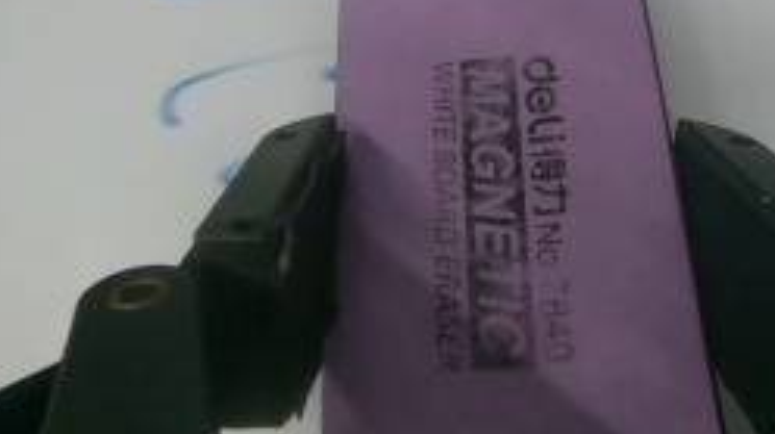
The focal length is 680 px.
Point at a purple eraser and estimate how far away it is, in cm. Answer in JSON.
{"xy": [517, 382], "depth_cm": 7.8}
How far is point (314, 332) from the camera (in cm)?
8.0
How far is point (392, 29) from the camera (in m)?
0.097
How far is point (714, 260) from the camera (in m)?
0.080
